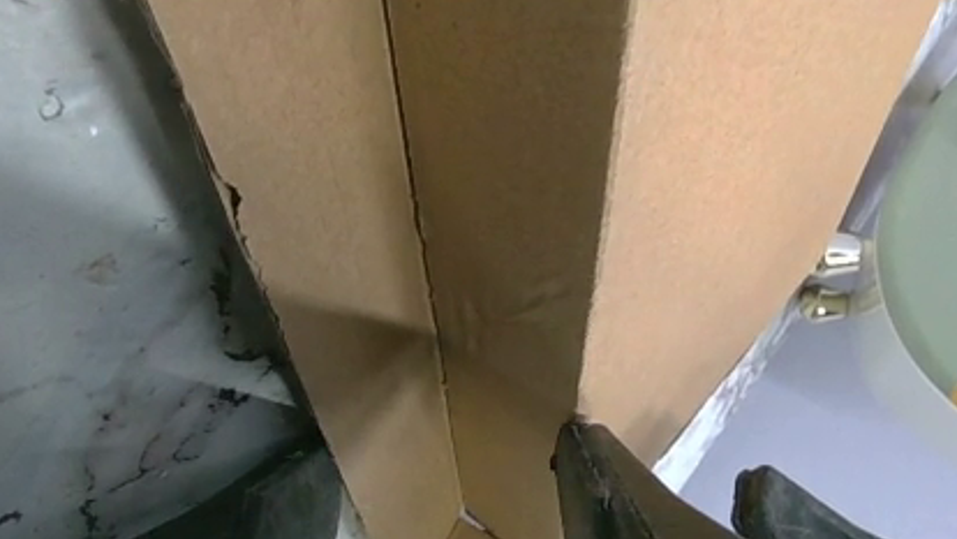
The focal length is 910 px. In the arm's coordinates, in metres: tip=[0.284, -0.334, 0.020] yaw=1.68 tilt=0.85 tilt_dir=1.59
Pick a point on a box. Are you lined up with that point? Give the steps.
Box: pixel (539, 49)
Where the gripper would land, going straight down: (400, 409)
Error right in the image ≈ 0.008 m
Error up in the image ≈ 0.079 m
Image right, in the arm's axes = (cos(yaw), sin(yaw)) = (cos(1.68), sin(1.68)) = (-0.109, 0.994)
Image up, in the arm's axes = (-sin(yaw), cos(yaw)) = (-0.994, -0.109)
Move = error right × image right + error up × image up = 0.008 × (-0.109, 0.994) + 0.079 × (-0.994, -0.109) = (-0.079, -0.001) m
Goal = tip + move = (0.284, -0.334) + (-0.079, -0.001) = (0.205, -0.335) m
Length of the move = √((-0.079)² + (-0.001)²) = 0.079 m
Lined up (within 0.02 m)? 0.079 ≥ 0.02, so no
